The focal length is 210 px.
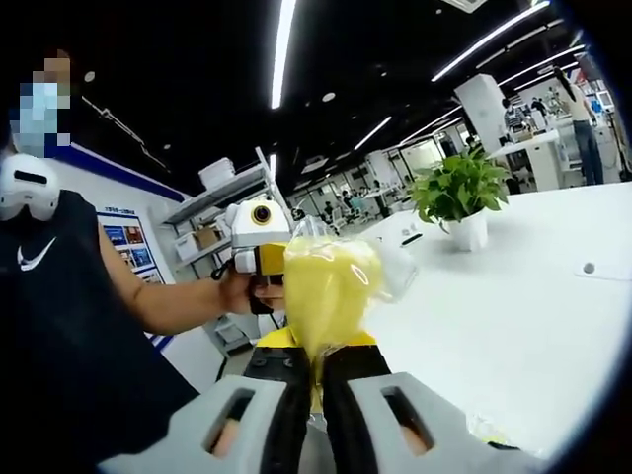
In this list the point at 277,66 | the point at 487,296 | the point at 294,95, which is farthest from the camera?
the point at 294,95

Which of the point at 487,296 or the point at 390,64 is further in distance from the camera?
the point at 390,64

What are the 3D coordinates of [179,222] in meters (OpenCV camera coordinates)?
(-1.861, -0.139, 2.355)

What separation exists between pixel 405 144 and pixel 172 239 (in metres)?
6.112

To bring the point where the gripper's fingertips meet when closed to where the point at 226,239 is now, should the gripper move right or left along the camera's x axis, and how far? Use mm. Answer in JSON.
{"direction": "left", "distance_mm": 928}

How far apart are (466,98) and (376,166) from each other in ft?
11.300

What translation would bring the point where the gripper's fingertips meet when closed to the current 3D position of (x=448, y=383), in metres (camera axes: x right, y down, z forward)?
(0.210, 0.199, 0.100)

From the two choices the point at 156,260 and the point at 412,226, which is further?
the point at 156,260

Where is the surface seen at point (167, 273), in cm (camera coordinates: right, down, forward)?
(-163.7, 43.7, 180.8)

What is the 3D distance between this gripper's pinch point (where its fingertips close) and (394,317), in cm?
45.8

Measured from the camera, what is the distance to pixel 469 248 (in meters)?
0.565

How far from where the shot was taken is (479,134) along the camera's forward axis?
12.243ft

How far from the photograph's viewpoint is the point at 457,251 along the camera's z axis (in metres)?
0.622

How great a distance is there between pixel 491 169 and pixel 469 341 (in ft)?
1.646

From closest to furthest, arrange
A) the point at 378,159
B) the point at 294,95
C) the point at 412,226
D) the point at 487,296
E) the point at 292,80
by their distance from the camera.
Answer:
the point at 487,296 → the point at 412,226 → the point at 292,80 → the point at 294,95 → the point at 378,159

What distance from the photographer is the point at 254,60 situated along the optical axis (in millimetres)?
1579

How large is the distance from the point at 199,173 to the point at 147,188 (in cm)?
82.0

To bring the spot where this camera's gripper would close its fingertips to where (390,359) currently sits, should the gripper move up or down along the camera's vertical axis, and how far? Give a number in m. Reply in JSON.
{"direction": "down", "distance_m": 0.216}

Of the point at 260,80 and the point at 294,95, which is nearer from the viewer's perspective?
the point at 260,80

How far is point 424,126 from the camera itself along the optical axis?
506.5 cm

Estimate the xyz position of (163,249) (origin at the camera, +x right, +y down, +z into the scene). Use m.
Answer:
(-1.775, 0.188, 1.914)

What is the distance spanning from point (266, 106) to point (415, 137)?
4.603m

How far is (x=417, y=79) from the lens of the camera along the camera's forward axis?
3.030 m

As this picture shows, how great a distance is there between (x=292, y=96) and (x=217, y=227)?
7.172 feet

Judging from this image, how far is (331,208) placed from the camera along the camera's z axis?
588.5cm

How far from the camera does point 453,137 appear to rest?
4658 millimetres

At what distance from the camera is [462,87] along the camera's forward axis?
11.081 ft
